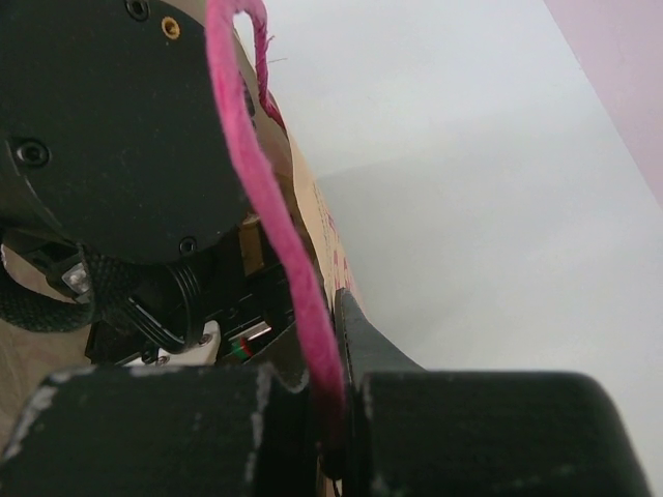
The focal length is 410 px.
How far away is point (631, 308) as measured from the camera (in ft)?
1.450

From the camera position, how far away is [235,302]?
18.6 centimetres

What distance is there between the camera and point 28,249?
0.467 feet

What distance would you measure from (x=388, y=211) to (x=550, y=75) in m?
0.291

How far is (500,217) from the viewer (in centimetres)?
45.1

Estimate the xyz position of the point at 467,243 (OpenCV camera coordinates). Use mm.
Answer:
(140, -3, 438)

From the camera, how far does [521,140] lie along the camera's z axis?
482 mm

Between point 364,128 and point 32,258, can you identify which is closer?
point 32,258

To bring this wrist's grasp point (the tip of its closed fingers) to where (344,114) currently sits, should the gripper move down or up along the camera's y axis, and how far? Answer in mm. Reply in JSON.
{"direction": "up", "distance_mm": 166}

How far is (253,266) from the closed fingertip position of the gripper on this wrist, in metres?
0.067

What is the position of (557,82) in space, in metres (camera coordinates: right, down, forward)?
(0.279, -0.207, 0.513)

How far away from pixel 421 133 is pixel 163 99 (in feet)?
1.313

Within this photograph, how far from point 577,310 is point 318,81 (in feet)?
1.252

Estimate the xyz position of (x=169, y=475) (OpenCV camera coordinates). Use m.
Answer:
(-0.012, 0.017, 0.030)

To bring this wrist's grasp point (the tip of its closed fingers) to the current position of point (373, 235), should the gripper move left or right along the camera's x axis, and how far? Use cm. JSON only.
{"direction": "right", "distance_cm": 3.9}

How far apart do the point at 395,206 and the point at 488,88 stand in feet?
0.660

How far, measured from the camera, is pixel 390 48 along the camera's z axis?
0.493 meters

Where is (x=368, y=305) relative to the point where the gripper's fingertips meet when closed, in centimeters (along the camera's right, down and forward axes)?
(3.2, 4.2, 25.7)

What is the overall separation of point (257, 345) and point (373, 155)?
317mm

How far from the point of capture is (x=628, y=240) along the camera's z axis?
465 mm

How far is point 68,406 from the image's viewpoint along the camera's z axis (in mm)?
33

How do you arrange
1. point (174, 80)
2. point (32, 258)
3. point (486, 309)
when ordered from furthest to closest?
point (486, 309), point (32, 258), point (174, 80)

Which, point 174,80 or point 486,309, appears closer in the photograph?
point 174,80

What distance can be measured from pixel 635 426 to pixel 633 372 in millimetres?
53

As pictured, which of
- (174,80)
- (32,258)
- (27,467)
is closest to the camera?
(27,467)

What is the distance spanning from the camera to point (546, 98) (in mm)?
504
